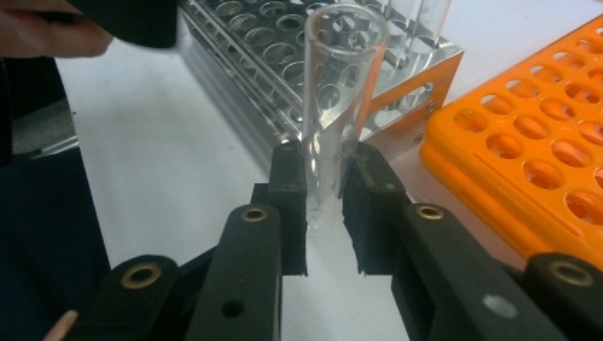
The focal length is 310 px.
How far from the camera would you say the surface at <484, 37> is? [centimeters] 30 cm.
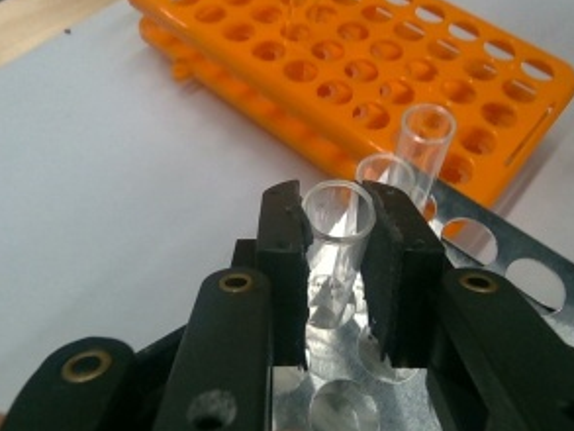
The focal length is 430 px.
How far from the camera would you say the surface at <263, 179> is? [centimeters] 24 cm.
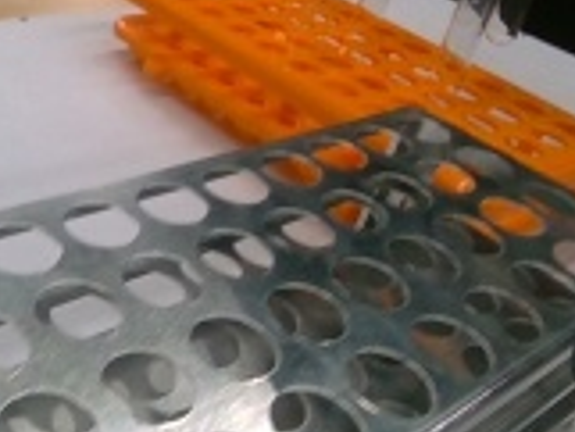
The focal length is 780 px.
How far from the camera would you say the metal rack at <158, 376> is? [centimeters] 15 cm.
